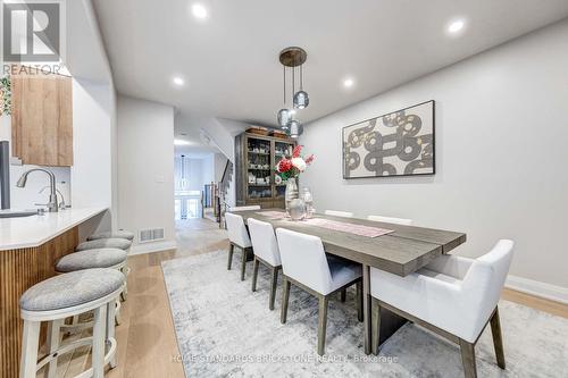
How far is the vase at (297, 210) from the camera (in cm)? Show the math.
Endpoints: (296, 198), (296, 220)
Physical size ≈ 24.4 cm
Size in pixels = 220 - 198 = 22 px
Focal length ≈ 210 px
Distance from the camera = focal length · physical size / size in pixels = 210 · 24.4 / 22 = 232.9 cm
